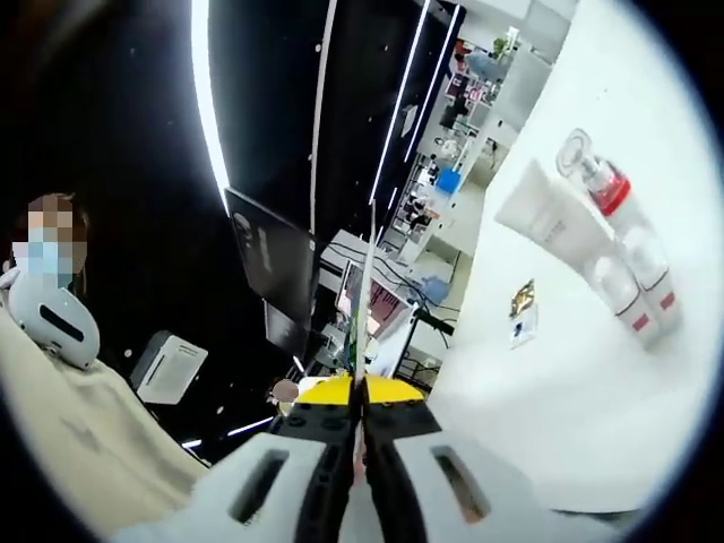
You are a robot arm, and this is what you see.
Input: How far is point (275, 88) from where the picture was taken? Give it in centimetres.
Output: 178.3 cm.
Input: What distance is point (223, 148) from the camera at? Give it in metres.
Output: 1.498 m.
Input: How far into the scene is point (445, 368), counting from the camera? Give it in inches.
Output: 21.4 in.
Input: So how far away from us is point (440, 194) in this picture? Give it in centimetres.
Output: 273.1 cm.
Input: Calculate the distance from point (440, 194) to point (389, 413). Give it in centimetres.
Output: 301.1 cm.
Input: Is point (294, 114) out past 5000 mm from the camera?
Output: No.
